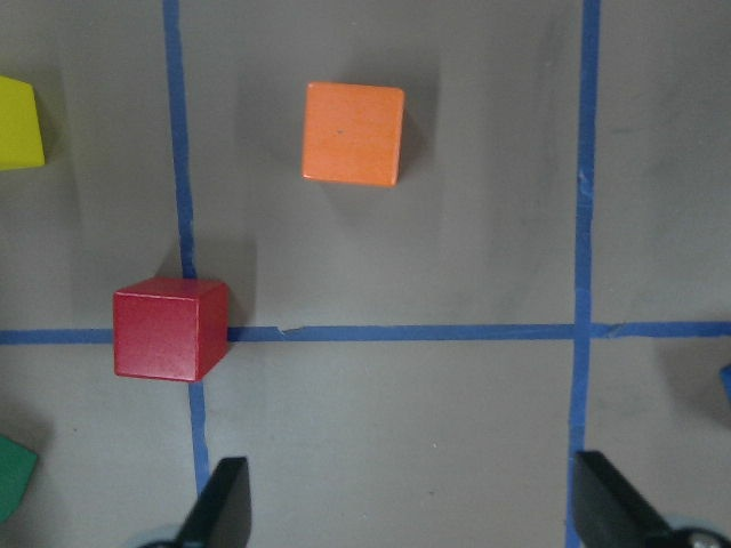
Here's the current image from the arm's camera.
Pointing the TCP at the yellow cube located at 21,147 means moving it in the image up.
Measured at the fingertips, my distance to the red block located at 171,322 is 17.7 centimetres.
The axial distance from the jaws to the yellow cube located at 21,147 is 15.5 centimetres.
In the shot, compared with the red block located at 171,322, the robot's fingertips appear lower.
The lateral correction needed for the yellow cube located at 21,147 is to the left.
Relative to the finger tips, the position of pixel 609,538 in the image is lower.
